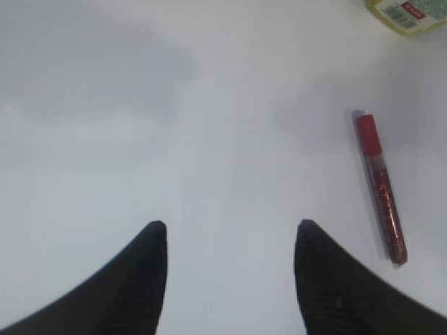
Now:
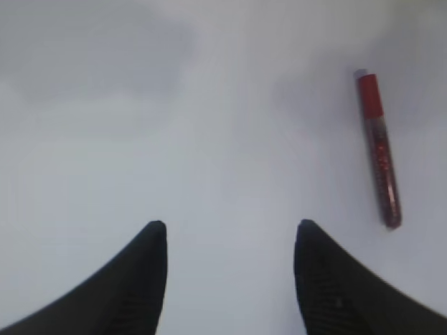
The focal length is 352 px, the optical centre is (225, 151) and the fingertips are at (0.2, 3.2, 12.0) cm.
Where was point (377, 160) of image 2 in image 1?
[379, 197]
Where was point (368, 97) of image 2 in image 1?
[367, 136]
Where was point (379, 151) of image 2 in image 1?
[381, 188]
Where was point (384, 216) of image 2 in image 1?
[390, 251]
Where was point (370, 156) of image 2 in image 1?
[372, 192]
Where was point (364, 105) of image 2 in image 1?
[363, 143]
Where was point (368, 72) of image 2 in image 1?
[366, 112]
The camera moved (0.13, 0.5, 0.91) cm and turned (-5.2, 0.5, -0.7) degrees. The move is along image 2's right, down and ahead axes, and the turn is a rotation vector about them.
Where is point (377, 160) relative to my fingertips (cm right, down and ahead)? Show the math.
In image 1: (379, 197)
Lens distortion: small
Without the rotation = (379, 197) rotated by (5.2, -0.5, 0.7) degrees = (374, 167)
Disparity in y = 167 - 160 = 7 px, too small to triangulate
Estimated depth ~ 27.9 cm
Right of the camera = (x - centre x) * depth / focal length = (377 - 225) * 27.9 / 352 = 12.0 cm
Down from the camera = (y - centre y) * depth / focal length = (160 - 151) * 27.9 / 352 = 0.7 cm
Offset = (right, down, depth) - fingertips = (12.0, 0.7, 27.9) - (0.2, 3.2, 12.0) = (11.8, -2.5, 15.9) cm
Between the fingers? no
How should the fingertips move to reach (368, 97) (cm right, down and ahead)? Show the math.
In image 1: (367, 136)
Lens distortion: small
Without the rotation = (367, 136) rotated by (5.2, -0.5, 0.7) degrees = (365, 106)
Disparity in y = 106 - 97 = 9 px, too small to triangulate
Estimated depth ~ 27.0 cm
Right of the camera = (x - centre x) * depth / focal length = (368 - 225) * 27.0 / 352 = 11.0 cm
Down from the camera = (y - centre y) * depth / focal length = (97 - 151) * 27.0 / 352 = -4.1 cm
Offset = (right, down, depth) - fingertips = (11.0, -4.1, 27.0) - (0.2, 3.2, 12.0) = (10.8, -7.3, 15.0) cm
Between the fingers? no
